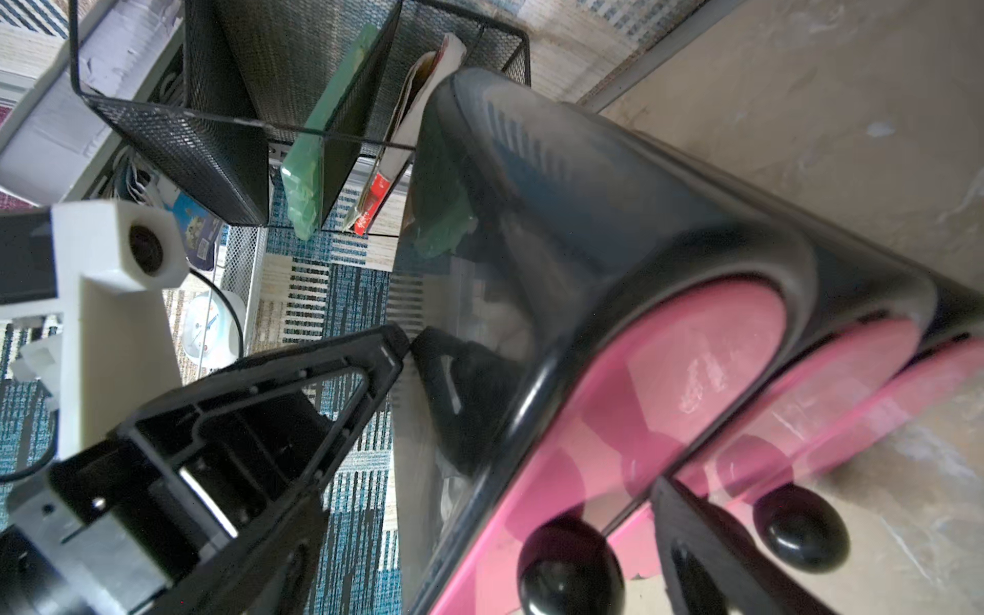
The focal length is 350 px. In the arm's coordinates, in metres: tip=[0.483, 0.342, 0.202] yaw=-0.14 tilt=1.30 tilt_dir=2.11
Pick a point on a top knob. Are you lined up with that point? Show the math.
Top knob: at (570, 575)
Where the gripper would land if lowered vertically: (544, 499)
Error right in the image: about 0.003 m
Error up in the image: about -0.018 m
Image right, in the arm's axes = (cos(yaw), sin(yaw)) = (cos(-0.14), sin(-0.14)) = (0.990, -0.140)
Image up, in the arm's axes = (-sin(yaw), cos(yaw)) = (0.140, 0.990)
Move = error right * image right + error up * image up = 0.003 * (0.990, -0.140) + (-0.018) * (0.140, 0.990) = (0.000, -0.018) m
New position = tip + move = (0.483, 0.342) + (0.000, -0.018) = (0.483, 0.324) m
Distance to move = sqrt(0.000^2 + (-0.018)^2) = 0.018 m
Lined up (within 0.02 m)? 0.018 < 0.02, so yes
